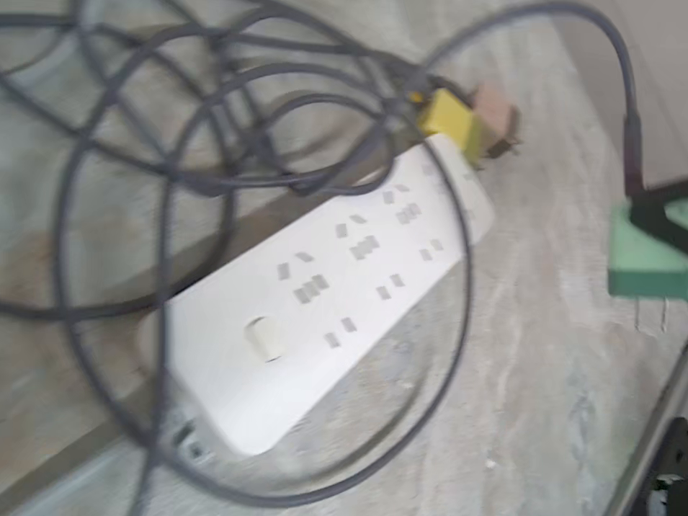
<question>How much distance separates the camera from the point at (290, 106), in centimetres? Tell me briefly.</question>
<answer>From the viewpoint of this photo, the point at (290, 106) is 29.7 centimetres away.</answer>
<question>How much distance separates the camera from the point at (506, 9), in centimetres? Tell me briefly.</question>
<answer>From the viewpoint of this photo, the point at (506, 9) is 46.5 centimetres away.</answer>
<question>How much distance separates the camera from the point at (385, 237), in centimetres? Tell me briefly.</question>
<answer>From the viewpoint of this photo, the point at (385, 237) is 26.9 centimetres away.</answer>
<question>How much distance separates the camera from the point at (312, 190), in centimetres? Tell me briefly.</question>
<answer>From the viewpoint of this photo, the point at (312, 190) is 28.8 centimetres away.</answer>
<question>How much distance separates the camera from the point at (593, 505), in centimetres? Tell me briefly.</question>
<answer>From the viewpoint of this photo, the point at (593, 505) is 33.4 centimetres away.</answer>
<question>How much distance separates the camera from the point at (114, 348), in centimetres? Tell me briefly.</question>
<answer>From the viewpoint of this photo, the point at (114, 348) is 22.0 centimetres away.</answer>
